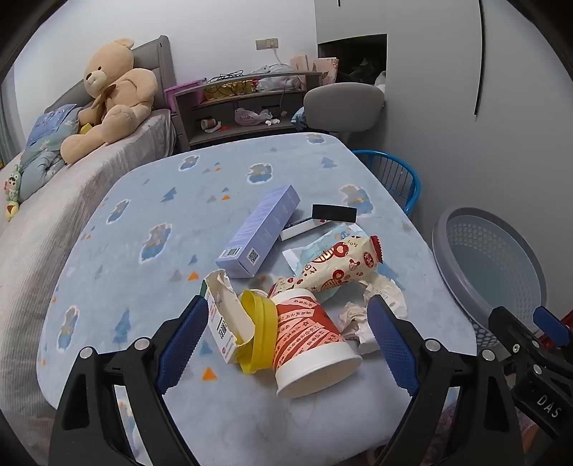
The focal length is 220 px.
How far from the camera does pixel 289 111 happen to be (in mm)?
1294

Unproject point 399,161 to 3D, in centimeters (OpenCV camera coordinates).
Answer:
(41.4, -31.1, 70.2)

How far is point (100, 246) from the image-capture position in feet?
1.059

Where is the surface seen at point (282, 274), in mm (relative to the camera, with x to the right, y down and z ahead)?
(-7, 35, 264)

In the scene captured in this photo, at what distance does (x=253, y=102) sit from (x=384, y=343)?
1548 millimetres

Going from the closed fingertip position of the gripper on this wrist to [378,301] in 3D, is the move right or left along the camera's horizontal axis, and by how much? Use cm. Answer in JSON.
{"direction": "right", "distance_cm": 4.6}

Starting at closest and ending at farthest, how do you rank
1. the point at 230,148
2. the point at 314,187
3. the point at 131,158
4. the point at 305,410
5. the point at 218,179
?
the point at 305,410 → the point at 314,187 → the point at 218,179 → the point at 230,148 → the point at 131,158

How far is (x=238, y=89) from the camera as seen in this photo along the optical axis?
127.4 centimetres

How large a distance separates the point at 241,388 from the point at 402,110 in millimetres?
968

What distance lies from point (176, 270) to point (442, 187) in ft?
2.537

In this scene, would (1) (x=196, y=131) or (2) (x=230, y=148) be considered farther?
(1) (x=196, y=131)

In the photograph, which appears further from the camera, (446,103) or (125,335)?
(446,103)

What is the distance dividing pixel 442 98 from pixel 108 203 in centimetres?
102.1

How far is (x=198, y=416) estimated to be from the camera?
5.91 inches

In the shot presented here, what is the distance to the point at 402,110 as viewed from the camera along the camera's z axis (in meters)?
0.670

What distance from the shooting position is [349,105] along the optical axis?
0.718 meters

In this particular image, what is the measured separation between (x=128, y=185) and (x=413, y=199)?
83.7 cm

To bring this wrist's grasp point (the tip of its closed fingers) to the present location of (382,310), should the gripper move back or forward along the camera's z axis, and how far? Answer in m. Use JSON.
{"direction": "back", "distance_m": 0.036}

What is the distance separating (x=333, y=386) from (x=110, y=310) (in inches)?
11.93

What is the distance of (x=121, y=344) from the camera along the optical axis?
0.197m

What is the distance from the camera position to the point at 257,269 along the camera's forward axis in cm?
24.5

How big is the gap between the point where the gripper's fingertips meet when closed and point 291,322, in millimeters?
39

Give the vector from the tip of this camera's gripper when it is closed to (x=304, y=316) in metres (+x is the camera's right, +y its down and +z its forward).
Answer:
(0.013, 0.021, 0.033)

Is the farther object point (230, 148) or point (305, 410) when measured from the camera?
point (230, 148)

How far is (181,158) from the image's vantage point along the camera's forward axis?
21.66 inches

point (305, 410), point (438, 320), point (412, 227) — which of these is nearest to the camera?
point (305, 410)

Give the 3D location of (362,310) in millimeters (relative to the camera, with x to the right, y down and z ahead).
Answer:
(71, 62, 194)
